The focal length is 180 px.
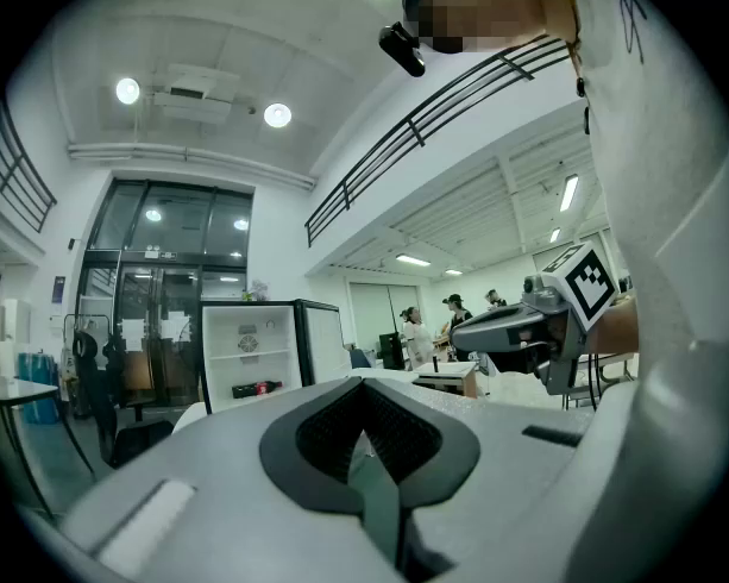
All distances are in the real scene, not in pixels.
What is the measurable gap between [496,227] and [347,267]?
3.496 m

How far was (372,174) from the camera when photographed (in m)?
2.537

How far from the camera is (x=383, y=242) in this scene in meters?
3.276

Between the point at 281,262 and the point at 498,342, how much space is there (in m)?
3.831

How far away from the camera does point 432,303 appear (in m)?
6.434

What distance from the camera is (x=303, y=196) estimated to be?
419.8cm

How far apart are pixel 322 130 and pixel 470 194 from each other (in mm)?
3234

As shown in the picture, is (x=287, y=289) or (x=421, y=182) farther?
(x=287, y=289)

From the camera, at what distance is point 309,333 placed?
77.3 centimetres

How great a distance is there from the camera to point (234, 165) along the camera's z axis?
9.726ft

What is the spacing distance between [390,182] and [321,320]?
2.127 m

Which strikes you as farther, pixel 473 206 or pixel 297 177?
pixel 297 177

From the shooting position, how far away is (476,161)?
1.417m

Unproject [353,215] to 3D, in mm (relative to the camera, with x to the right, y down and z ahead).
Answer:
(-169, -1193, 2705)

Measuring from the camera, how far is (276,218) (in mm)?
3596

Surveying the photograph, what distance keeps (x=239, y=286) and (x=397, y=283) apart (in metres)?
4.353

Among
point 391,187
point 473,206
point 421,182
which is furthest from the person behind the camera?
point 473,206

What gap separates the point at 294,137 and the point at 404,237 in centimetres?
324.7

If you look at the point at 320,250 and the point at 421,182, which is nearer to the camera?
the point at 421,182

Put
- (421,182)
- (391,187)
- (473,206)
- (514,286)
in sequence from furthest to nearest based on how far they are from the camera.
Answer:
(514,286)
(473,206)
(391,187)
(421,182)

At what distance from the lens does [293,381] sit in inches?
30.51

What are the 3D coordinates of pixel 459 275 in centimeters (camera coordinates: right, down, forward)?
(333.2, -57.1, 585.0)

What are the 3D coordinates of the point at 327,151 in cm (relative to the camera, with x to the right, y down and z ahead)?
(-84.2, -320.8, 347.4)
